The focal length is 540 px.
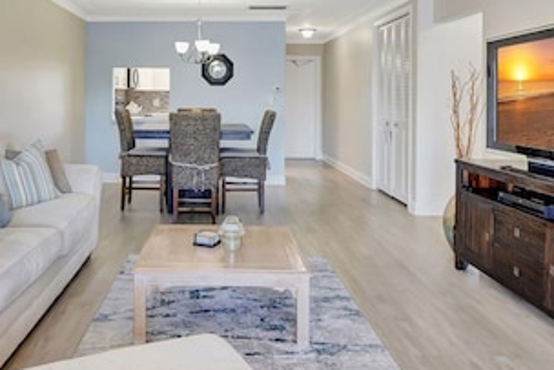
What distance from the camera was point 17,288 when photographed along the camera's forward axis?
236 cm

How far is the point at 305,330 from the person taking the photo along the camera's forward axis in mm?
2824

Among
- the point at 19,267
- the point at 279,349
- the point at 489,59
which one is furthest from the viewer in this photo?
the point at 489,59

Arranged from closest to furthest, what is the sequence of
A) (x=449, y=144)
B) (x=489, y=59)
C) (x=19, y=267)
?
(x=19, y=267) → (x=489, y=59) → (x=449, y=144)

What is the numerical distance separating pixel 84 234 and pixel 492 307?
2.62 metres

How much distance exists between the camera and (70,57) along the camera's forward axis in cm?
648

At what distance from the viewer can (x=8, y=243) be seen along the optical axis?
2.54 m

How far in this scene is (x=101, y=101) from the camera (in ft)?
24.5

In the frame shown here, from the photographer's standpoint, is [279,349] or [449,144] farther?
[449,144]

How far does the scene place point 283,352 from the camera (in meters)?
2.80

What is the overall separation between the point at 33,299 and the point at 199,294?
3.59ft

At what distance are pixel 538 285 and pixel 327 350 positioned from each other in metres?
1.29

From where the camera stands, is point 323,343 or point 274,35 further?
point 274,35

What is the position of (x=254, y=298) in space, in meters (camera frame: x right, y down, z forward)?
(-0.16, 0.69, 3.51)

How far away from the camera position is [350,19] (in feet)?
25.9

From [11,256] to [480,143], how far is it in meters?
4.31

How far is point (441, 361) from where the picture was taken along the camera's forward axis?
9.21 ft

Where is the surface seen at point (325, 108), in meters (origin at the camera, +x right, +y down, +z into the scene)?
(0.91, -1.54, 10.60)

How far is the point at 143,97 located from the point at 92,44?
107 cm

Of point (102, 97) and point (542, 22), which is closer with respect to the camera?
point (542, 22)

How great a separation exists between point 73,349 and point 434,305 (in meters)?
2.11

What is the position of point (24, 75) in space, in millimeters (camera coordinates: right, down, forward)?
(-2471, -1063, 4899)

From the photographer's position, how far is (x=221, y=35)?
7569mm
